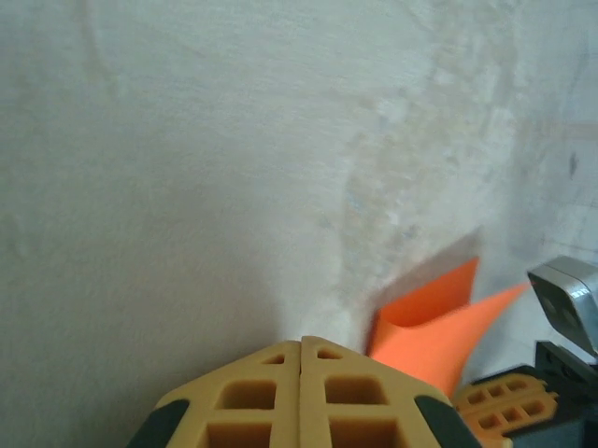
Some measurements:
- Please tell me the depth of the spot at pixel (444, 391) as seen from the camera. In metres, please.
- 0.199 m.
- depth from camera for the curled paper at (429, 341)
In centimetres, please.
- 15.5 cm.
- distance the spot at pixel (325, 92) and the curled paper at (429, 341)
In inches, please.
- 4.6 in.
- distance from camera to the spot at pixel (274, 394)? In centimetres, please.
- 7.2 cm.
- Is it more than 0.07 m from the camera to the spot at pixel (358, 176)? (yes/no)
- Yes.
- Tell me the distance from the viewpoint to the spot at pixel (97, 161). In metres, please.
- 0.058 m.
